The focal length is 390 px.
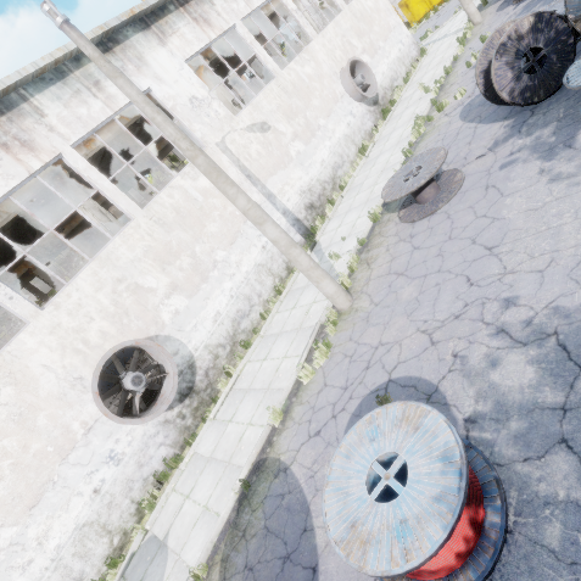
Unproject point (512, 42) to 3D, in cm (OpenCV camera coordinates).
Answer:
(544, -611, 940)

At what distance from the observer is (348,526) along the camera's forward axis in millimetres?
4809

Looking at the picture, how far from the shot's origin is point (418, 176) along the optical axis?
1038cm

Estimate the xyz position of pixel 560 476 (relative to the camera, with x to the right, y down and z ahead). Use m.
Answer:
(2.99, 2.05, 4.37)

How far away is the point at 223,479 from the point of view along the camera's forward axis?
356 inches

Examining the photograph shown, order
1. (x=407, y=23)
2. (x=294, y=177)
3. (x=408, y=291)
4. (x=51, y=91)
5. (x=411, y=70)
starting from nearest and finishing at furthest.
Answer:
(x=408, y=291)
(x=51, y=91)
(x=294, y=177)
(x=411, y=70)
(x=407, y=23)

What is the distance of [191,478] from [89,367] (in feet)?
13.0

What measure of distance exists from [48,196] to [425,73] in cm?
2017

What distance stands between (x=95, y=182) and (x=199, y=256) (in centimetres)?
374

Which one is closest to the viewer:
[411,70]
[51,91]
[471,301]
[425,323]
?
[471,301]

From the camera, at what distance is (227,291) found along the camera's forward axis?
43.7 ft

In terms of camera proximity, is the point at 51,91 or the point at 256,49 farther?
the point at 256,49

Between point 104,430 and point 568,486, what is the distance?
10.1 m

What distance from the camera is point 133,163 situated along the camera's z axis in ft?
103

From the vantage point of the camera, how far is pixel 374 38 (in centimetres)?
2235

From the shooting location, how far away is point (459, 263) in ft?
26.6

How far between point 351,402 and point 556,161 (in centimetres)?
656

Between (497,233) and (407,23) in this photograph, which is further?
(407,23)

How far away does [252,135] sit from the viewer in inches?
605

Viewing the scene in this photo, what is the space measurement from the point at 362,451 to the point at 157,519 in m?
7.12

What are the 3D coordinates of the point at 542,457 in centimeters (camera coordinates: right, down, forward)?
(296, 195, 463)

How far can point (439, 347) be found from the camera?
22.8ft

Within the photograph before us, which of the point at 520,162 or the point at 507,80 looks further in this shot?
the point at 507,80
